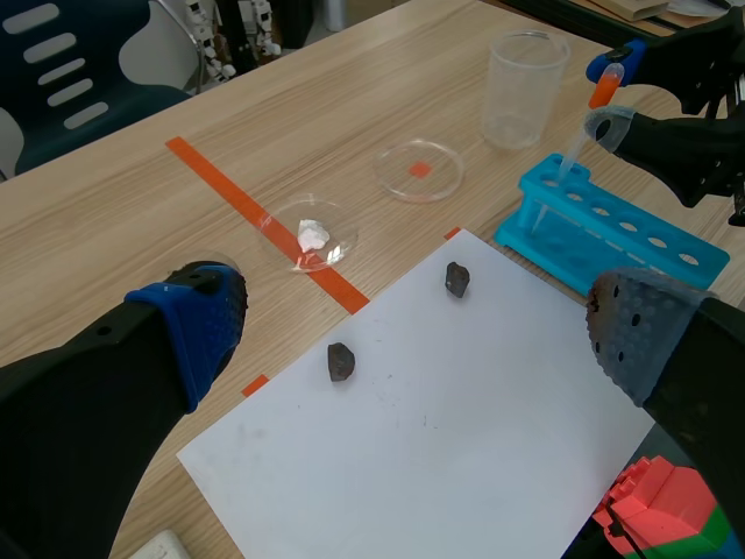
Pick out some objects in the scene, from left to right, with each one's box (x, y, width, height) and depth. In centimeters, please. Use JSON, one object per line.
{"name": "dark blue chair", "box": [0, 0, 190, 174], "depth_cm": 100.1}
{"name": "white paper sheet", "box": [179, 232, 473, 327], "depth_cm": 31.8}
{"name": "clear petri dish", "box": [260, 194, 99, 79], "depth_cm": 42.9}
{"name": "white crumpled piece", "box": [297, 219, 34, 34], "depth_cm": 40.4}
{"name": "dark gray stone", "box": [328, 342, 27, 40], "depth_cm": 32.4}
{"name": "clear petri dish", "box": [374, 139, 90, 64], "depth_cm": 47.5}
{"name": "dark gray stone", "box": [445, 262, 25, 36], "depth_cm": 36.6}
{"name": "clear plastic cup", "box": [482, 30, 88, 119], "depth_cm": 41.4}
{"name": "blue test tube rack", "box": [495, 154, 235, 141], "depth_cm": 40.1}
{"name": "red toy block", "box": [594, 457, 122, 97], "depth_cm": 24.8}

